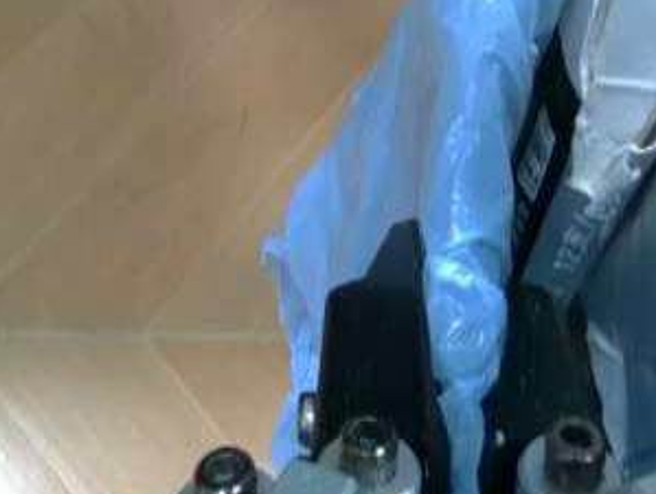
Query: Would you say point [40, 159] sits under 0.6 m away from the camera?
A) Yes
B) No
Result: B) No
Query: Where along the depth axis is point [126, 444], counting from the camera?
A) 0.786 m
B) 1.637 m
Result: A) 0.786 m
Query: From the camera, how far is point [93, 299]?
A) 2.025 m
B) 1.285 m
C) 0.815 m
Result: C) 0.815 m
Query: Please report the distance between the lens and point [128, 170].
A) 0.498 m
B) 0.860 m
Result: B) 0.860 m
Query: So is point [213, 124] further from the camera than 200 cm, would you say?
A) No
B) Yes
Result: A) No
